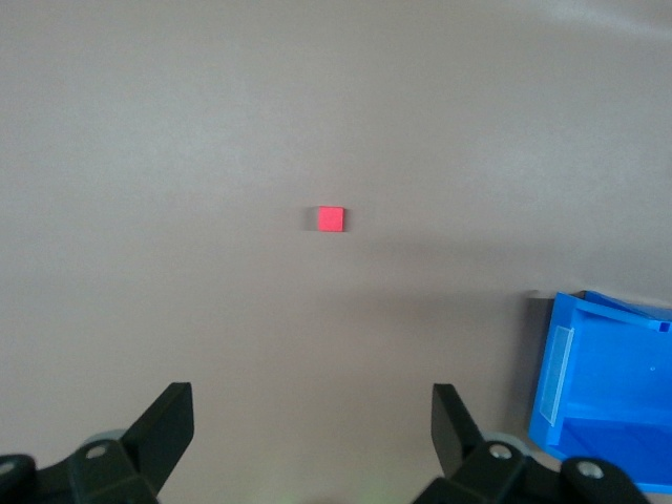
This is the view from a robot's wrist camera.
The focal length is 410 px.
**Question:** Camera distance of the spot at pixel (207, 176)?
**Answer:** 60.6 centimetres

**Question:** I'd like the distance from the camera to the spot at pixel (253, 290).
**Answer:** 63.9 centimetres

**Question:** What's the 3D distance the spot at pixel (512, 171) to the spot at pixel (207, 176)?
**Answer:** 46.2 centimetres

